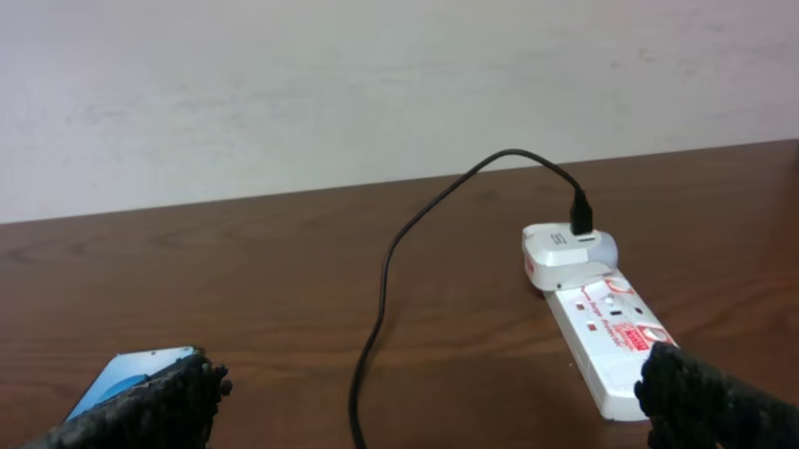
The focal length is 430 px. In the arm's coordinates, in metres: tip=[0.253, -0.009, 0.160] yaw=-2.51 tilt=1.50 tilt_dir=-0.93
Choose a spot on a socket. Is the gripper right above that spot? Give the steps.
Socket: pixel (606, 328)
Where the gripper would land: below the picture
Offset right in the picture ≈ 0.115 m
Offset up in the picture ≈ 0.162 m
Picture right, in the arm's axes = (cos(yaw), sin(yaw)) = (cos(-2.51), sin(-2.51)) = (-0.807, -0.590)
Picture up, in the arm's axes = (-sin(yaw), cos(yaw)) = (0.590, -0.807)
Move = offset right · picture right + offset up · picture up = 0.115 · (-0.807, -0.590) + 0.162 · (0.590, -0.807) = (0.003, -0.199) m
Goal = tip + move = (0.253, -0.009) + (0.003, -0.199) = (0.256, -0.208) m
Length of the move = √(0.003² + (-0.199)²) = 0.199 m
Lined up (within 0.02 m)? 0.199 ≥ 0.02, so no
